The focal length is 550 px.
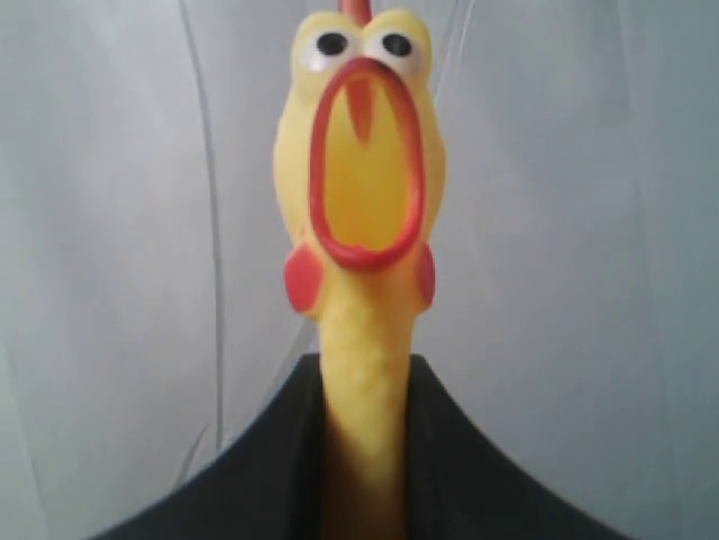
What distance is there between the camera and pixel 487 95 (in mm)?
459

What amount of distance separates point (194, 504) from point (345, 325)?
0.137 feet

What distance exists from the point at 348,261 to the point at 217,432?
13.51 inches

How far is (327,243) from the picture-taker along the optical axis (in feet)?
0.32

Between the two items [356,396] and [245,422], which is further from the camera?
[245,422]

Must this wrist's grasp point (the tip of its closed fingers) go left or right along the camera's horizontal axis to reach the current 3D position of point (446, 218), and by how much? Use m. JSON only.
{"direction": "right", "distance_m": 0.070}

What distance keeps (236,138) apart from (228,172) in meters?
0.03

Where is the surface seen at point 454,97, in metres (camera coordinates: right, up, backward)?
(0.078, 0.119, -0.451)

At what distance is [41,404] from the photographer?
366mm

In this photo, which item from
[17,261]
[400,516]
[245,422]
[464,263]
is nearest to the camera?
[400,516]

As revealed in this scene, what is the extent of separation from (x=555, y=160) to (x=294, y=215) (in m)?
0.42

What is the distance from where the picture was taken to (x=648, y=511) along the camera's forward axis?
505 mm

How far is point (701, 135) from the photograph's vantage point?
51.6 centimetres

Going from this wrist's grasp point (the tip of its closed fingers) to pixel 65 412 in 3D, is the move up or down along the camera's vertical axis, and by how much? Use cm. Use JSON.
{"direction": "down", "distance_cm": 7.9}

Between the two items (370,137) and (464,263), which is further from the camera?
(464,263)

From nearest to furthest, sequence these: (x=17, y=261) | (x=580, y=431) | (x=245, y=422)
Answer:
(x=17, y=261) → (x=245, y=422) → (x=580, y=431)

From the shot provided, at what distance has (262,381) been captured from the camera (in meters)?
0.41

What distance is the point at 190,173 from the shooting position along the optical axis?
38.7 cm

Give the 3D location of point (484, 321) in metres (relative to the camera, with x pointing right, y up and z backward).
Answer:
(0.105, -0.064, -0.458)

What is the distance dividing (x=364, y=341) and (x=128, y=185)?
322mm

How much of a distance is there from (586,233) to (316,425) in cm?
44.5

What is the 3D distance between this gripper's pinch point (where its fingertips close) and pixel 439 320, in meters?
0.34

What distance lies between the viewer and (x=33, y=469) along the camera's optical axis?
367 mm

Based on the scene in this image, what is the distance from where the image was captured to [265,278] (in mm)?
406

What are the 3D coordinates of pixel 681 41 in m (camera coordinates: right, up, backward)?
(0.294, 0.185, -0.509)

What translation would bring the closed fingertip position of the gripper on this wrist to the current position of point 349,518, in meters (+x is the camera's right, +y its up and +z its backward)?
(-0.003, -0.017, 0.020)
